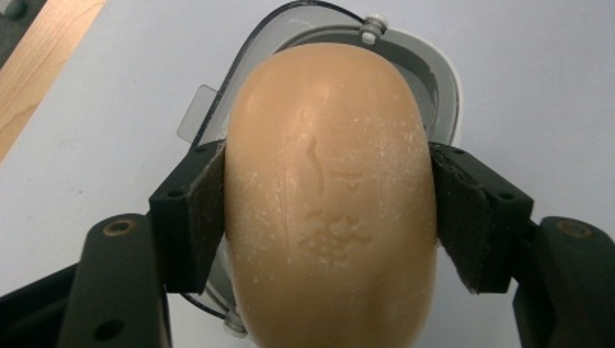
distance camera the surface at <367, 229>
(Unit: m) 0.079 m.
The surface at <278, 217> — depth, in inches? 3.1 in.
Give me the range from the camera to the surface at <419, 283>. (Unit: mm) 86 mm.
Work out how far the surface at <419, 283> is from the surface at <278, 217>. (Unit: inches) 1.6 in.
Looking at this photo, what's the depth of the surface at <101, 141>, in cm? 18.6 cm.
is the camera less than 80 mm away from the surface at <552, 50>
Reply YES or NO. NO.
